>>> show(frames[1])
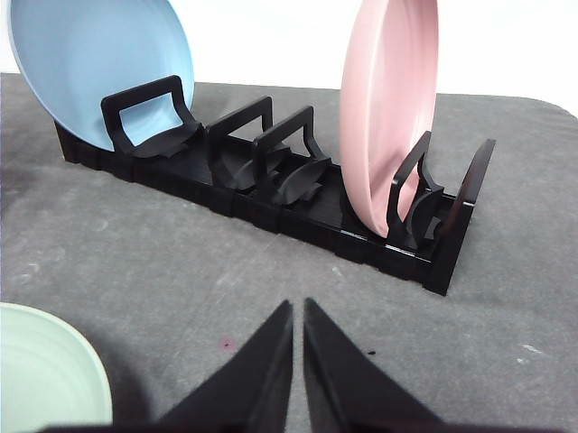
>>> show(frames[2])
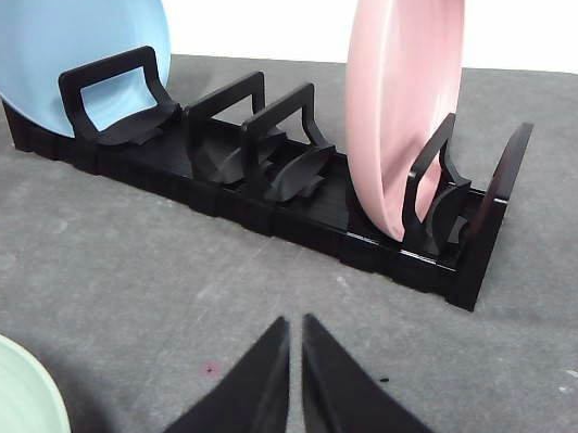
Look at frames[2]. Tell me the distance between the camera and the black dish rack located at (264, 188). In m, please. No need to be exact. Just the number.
0.35
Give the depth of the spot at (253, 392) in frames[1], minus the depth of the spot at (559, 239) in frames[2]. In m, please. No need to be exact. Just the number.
-0.29
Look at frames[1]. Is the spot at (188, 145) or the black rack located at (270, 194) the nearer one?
black rack located at (270, 194)
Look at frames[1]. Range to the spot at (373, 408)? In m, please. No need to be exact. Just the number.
0.07
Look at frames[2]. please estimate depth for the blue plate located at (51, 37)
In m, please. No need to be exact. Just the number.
0.41
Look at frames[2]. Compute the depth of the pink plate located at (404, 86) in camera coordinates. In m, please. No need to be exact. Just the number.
0.35
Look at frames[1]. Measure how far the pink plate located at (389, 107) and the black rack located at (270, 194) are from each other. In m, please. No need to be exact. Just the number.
0.12
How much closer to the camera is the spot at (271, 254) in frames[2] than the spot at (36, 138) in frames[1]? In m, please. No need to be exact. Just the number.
0.14
